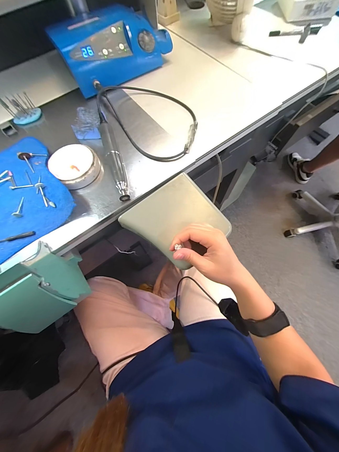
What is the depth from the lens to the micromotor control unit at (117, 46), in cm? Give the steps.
Opposite edges: (71, 73), (167, 31)
Physical size across the view ≈ 25.8 cm
Apparent size = √((167 − 71)² + (73 − 31)²) = 105 px
Focal length ≈ 170 px
Distance = focal length × physical size ÷ apparent size = 170 × 25.8 ÷ 105 = 41.8 cm
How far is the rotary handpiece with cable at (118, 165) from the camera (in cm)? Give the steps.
Opposite edges: (124, 85), (124, 201)
Physical size across the view ≈ 24.0 cm
Apparent size = 201 − 85 = 116 px
Distance = focal length × physical size ÷ apparent size = 170 × 24.0 ÷ 116 = 35.2 cm
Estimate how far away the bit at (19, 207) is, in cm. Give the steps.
Opposite edges: (23, 197), (12, 216)
Physical size across the view ≈ 3.8 cm
Apparent size = √((23 − 12)² + (216 − 197)²) = 22 px
Distance = focal length × physical size ÷ apparent size = 170 × 3.8 ÷ 22 = 29.4 cm
